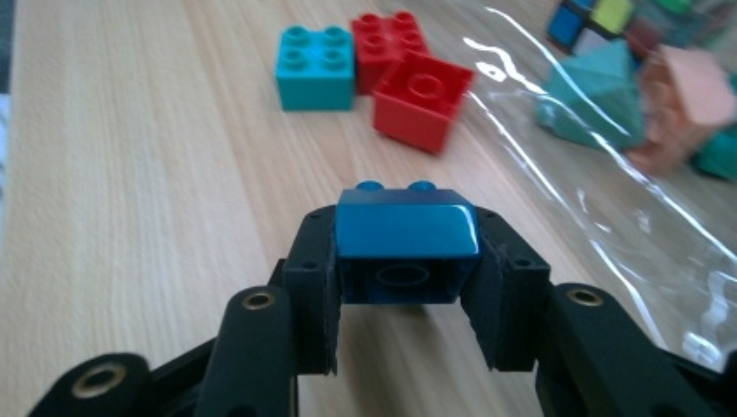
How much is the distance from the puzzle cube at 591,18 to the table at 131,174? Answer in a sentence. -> The distance separating the puzzle cube and the table is roughly 8.4 in.
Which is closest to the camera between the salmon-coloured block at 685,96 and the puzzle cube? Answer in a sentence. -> Measured from the camera, the closer of the salmon-coloured block at 685,96 and the puzzle cube is the salmon-coloured block.
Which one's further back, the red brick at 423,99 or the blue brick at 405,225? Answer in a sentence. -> When the red brick at 423,99 and the blue brick at 405,225 are compared by camera distance, the farther is the red brick.
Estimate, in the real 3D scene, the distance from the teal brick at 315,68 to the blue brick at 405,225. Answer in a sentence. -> The straight-line distance between the teal brick at 315,68 and the blue brick at 405,225 is 3.8 in.
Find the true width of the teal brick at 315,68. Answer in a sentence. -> The teal brick at 315,68 measures 1.3 in across.
